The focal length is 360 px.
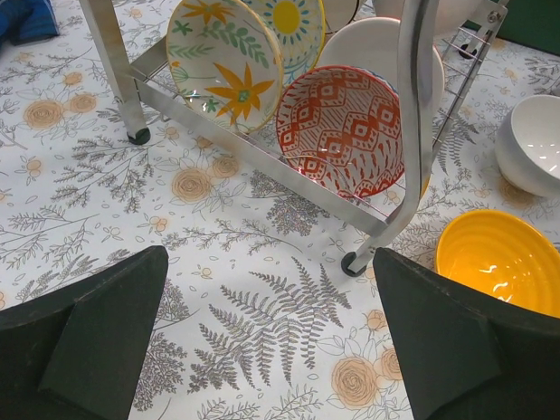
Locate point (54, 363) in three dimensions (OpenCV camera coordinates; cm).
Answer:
(-4.8, 3.3, 7.4)

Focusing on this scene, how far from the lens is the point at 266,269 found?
332mm

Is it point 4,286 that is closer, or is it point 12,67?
point 4,286

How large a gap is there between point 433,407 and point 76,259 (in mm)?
311

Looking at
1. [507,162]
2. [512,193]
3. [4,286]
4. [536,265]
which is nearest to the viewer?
[4,286]

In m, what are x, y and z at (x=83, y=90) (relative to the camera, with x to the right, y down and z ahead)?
(-0.222, -0.136, 0.395)

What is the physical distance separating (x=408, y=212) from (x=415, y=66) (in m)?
0.099

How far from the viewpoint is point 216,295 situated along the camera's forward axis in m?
0.315

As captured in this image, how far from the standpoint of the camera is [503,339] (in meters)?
0.068

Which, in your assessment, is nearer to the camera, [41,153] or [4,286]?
[4,286]

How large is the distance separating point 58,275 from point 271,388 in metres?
0.208

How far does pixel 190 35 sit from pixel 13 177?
220 millimetres

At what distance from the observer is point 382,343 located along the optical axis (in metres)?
0.316

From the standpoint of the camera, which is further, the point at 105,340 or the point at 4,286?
the point at 4,286

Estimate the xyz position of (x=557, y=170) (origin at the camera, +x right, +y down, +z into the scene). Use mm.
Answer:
(327, -46, 420)

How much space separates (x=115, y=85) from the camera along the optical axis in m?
0.302

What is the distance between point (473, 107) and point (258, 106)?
0.990 feet

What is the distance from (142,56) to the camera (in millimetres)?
326

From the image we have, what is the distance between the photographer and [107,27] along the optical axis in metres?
0.256

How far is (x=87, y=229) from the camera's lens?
0.326 metres

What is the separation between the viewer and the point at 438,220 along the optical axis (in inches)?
14.98

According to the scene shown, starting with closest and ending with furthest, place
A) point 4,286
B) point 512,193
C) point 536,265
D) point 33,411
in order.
point 33,411, point 4,286, point 536,265, point 512,193

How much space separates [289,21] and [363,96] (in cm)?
14.2
